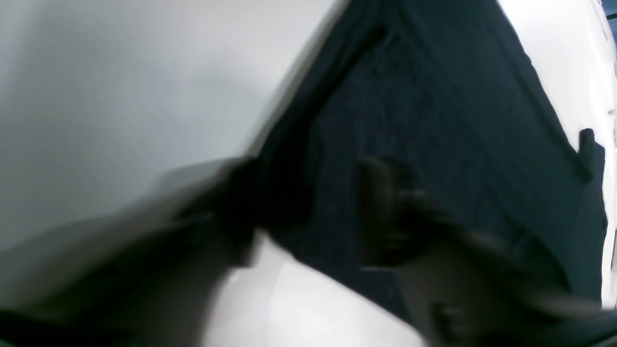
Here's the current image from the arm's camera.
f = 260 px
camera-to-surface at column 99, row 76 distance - 3.3 inches
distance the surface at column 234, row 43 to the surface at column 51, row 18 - 2.2 inches
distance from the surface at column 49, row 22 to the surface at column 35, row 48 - 0.4 inches
